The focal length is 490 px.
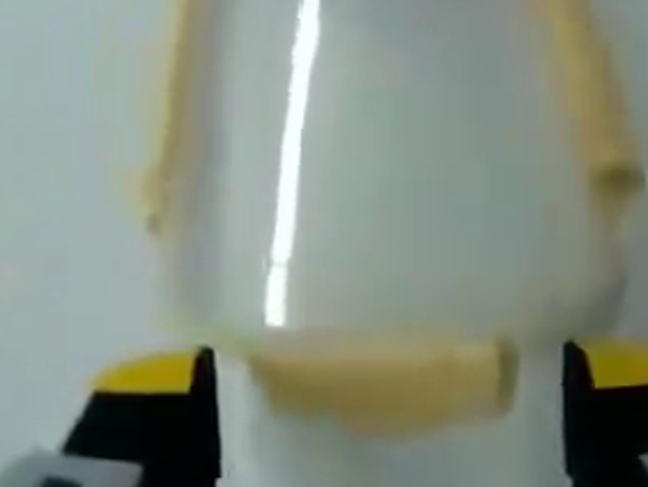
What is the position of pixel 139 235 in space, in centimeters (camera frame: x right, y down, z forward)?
(-6.7, 0.0, 16.9)

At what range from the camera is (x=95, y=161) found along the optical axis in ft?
0.595

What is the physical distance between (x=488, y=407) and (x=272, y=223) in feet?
0.285

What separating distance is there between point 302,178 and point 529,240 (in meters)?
0.074

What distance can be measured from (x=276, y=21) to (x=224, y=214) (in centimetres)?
7.8

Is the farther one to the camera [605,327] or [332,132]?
[332,132]

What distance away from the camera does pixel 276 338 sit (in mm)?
148

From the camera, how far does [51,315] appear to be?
0.173 m

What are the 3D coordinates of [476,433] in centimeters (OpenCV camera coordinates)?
(4.1, 5.7, 12.8)

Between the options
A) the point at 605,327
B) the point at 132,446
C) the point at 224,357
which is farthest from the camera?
the point at 224,357

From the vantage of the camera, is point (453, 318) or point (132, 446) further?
point (453, 318)

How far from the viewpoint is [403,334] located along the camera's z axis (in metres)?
0.139

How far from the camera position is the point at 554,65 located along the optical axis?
0.141 meters

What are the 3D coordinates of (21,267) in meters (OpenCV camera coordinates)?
(-0.131, 0.018, 0.182)

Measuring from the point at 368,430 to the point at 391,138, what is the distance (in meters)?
0.091

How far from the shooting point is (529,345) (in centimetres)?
12.9

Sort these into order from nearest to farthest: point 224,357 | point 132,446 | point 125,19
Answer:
point 132,446 → point 224,357 → point 125,19

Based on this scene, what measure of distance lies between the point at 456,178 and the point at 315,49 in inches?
2.77

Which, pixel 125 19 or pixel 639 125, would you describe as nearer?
pixel 639 125

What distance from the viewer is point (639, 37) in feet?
0.440

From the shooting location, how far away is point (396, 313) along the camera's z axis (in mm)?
141

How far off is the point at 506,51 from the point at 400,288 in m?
0.087

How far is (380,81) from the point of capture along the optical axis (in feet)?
0.513
